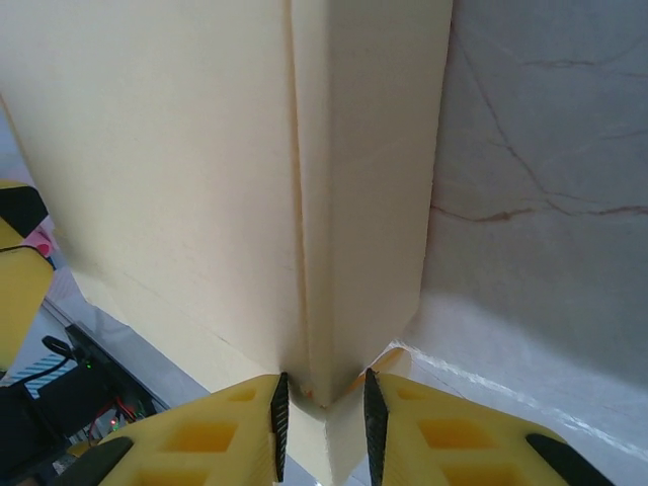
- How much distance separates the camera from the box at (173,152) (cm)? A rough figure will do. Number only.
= 9
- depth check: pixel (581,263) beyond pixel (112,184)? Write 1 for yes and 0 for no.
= 0
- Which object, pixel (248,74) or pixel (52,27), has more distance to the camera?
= pixel (52,27)
